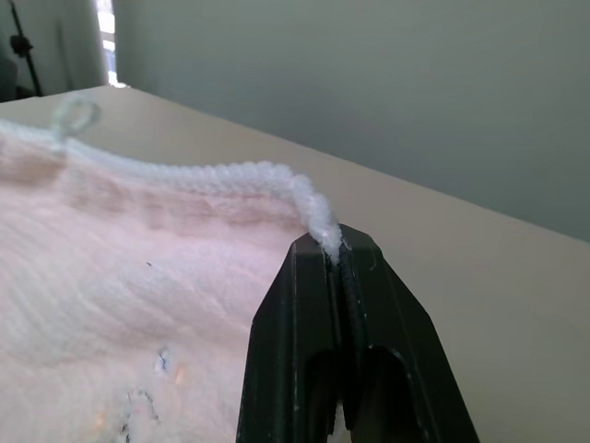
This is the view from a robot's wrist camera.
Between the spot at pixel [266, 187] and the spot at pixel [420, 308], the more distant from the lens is the spot at pixel [266, 187].
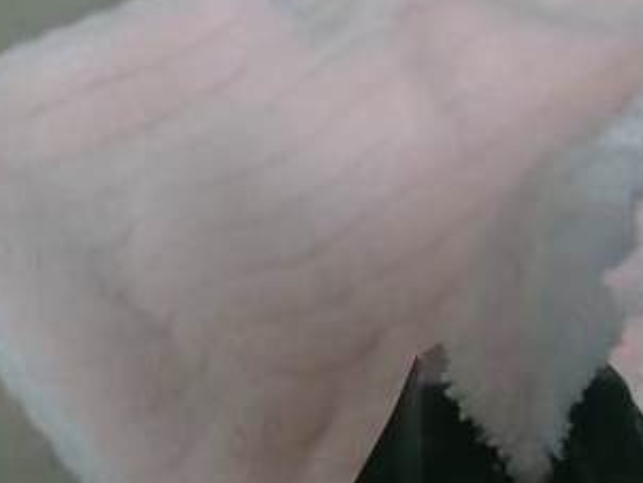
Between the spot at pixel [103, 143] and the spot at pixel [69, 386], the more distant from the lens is the spot at pixel [103, 143].
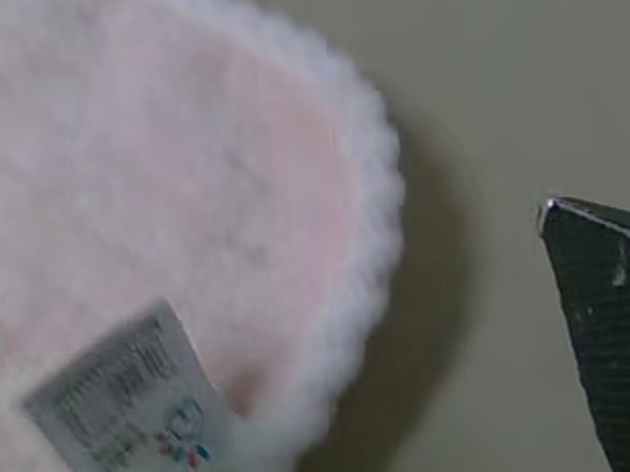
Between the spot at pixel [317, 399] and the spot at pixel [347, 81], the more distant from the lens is the spot at pixel [347, 81].
